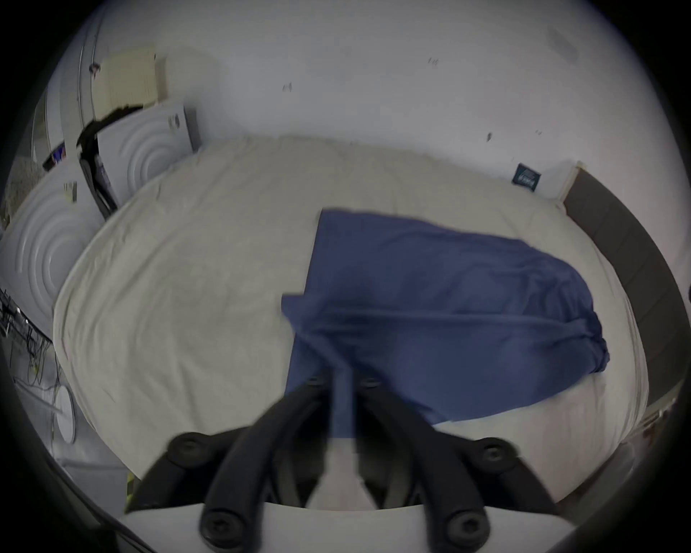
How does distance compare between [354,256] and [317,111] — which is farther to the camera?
[317,111]

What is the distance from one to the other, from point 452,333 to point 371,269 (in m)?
0.14

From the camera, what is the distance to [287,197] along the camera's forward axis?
388mm

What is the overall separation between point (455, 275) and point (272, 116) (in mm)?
1091

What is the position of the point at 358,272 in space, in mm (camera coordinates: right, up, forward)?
(17, 7, 273)

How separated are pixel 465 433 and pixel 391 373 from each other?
11.6 centimetres

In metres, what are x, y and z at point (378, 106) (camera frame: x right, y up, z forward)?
(0.145, 0.762, 0.697)

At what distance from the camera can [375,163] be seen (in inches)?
22.01

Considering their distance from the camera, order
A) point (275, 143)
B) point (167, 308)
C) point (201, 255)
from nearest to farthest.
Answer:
point (167, 308)
point (201, 255)
point (275, 143)

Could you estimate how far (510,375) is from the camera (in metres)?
0.18

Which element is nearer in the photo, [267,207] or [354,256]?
[354,256]

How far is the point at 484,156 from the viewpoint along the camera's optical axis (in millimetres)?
740

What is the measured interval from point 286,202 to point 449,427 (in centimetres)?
43.6

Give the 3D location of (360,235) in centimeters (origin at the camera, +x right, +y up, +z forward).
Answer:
(2.3, 6.7, 32.0)

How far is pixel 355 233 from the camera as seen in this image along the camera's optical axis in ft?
1.06

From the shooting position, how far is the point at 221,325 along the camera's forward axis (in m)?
0.21

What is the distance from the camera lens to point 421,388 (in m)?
0.18

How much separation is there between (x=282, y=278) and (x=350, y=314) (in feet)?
0.34

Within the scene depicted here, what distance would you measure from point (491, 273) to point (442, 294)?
0.396ft

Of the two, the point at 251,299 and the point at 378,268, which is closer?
the point at 251,299

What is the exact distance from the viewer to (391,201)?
0.40 meters

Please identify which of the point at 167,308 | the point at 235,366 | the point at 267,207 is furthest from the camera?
the point at 267,207

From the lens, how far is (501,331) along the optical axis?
8.65 inches
